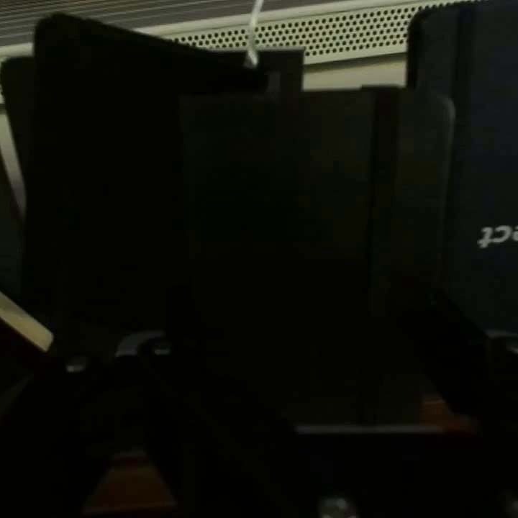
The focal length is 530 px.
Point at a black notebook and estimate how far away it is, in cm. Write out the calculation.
Position in the image: (316, 164)
Edge pixels: (189, 261), (438, 253)
Size in the image = sqrt((438 - 189)^2 + (261 - 253)^2) = 249 px
Actual size ≈ 6.4 cm
Depth = focal length * actual size / size in the image = 530 * 6.4 / 249 = 13.6 cm
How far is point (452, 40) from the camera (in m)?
0.214
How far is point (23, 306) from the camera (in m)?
0.283
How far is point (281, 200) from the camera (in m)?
0.131
